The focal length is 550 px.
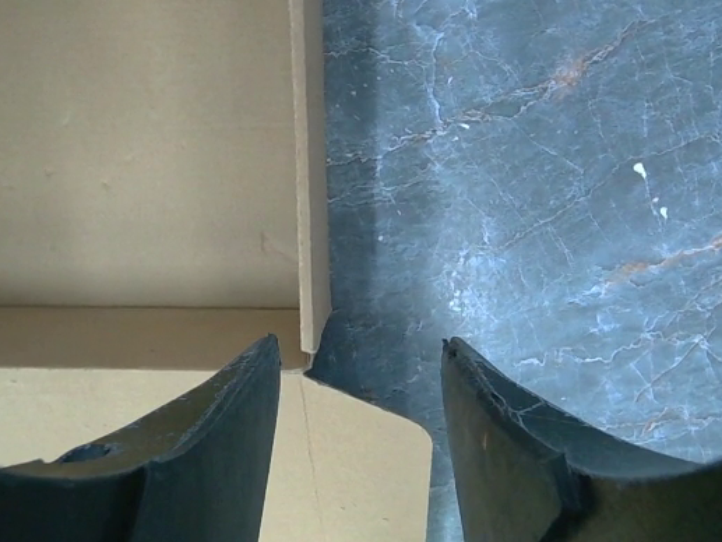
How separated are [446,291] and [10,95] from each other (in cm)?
23.5

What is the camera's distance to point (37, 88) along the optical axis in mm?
266

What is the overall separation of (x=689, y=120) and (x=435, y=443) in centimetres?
20.5

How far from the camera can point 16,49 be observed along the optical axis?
26.3 cm

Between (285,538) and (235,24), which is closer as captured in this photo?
(235,24)

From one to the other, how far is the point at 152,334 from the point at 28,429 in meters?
0.070

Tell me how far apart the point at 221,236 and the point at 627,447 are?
233 millimetres

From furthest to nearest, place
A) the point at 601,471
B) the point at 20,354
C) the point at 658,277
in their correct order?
the point at 658,277, the point at 20,354, the point at 601,471

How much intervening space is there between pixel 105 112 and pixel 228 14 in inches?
3.01

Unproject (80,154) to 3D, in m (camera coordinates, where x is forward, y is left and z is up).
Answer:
(0.273, 0.140, 0.058)

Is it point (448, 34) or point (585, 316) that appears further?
point (585, 316)

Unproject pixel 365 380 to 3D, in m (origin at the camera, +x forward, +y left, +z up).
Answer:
(0.293, -0.002, -0.059)

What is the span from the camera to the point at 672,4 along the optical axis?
0.242 meters

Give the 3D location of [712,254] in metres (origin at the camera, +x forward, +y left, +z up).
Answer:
(0.265, -0.174, 0.008)

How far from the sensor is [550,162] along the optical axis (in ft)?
0.855

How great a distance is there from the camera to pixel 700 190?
0.849 ft

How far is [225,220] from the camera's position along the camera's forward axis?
276mm

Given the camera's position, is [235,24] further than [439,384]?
No

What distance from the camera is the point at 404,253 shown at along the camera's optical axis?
27.5cm

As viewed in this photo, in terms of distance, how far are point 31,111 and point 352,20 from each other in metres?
0.163

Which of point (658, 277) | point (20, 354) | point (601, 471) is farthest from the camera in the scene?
point (658, 277)

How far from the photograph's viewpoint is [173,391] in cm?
23.3

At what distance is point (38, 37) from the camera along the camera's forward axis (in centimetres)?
26.1
